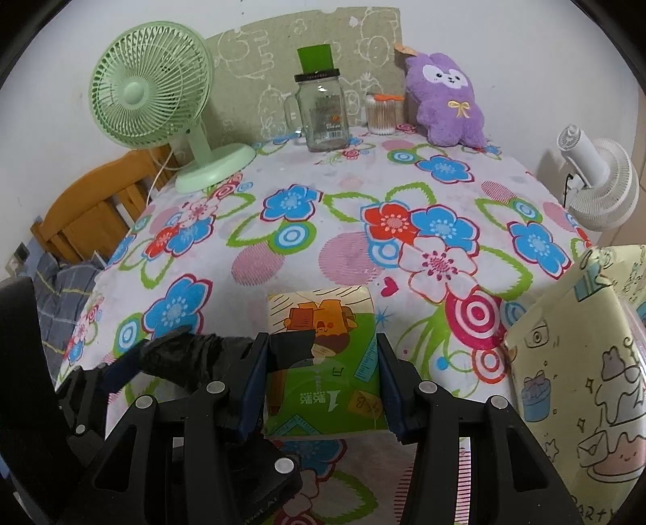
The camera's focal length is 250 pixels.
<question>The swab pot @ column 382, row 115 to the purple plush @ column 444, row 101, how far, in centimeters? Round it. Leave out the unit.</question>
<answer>12</answer>
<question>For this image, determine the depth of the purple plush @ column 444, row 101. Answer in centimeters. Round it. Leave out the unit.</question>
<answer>30</answer>
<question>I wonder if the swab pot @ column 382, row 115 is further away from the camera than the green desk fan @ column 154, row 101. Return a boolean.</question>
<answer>true</answer>
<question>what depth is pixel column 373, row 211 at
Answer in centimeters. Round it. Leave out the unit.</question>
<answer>25</answer>
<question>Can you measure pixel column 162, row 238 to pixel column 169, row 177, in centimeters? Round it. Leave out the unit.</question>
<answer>30</answer>
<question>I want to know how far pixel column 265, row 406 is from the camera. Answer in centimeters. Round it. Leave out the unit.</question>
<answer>9</answer>
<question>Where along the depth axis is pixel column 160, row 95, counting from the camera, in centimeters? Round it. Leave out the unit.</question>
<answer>21</answer>
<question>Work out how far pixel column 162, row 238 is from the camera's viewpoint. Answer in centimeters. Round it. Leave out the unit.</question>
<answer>30</answer>
